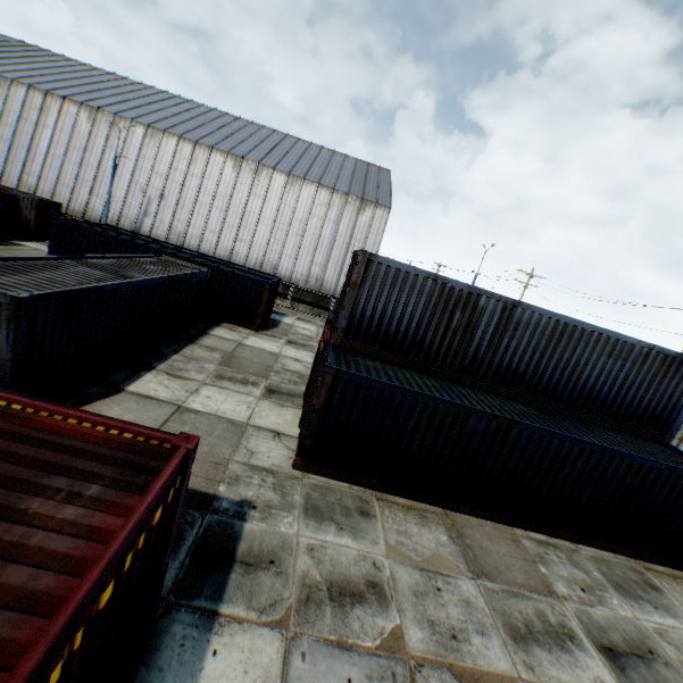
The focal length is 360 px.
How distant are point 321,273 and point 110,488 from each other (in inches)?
1244

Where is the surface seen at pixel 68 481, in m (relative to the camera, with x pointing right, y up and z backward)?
(-2.52, -1.29, -3.31)

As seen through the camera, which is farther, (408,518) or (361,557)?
(408,518)

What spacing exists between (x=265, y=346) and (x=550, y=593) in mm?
15132

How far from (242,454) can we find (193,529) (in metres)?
2.79

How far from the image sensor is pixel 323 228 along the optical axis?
3394cm

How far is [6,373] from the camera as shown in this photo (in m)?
7.26

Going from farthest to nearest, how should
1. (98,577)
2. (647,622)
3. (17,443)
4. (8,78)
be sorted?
1. (8,78)
2. (647,622)
3. (17,443)
4. (98,577)

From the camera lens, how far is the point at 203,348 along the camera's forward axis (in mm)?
16107

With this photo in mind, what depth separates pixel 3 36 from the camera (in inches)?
1532

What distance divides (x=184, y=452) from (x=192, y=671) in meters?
3.11

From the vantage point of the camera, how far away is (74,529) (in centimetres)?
291

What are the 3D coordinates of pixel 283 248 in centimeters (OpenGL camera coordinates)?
(-541, 868, -3359)

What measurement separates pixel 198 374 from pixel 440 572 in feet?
32.7

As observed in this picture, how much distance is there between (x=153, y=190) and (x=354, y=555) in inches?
1379

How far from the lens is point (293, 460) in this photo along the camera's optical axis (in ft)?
31.8

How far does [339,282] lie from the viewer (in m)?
34.2

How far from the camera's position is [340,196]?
112ft

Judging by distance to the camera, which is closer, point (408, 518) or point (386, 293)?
point (408, 518)

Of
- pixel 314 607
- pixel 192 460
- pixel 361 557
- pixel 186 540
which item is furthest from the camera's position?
pixel 361 557

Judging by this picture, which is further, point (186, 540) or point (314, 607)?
point (186, 540)

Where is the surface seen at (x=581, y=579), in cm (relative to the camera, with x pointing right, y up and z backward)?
(588, -583, -908)

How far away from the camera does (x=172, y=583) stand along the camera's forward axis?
18.7ft
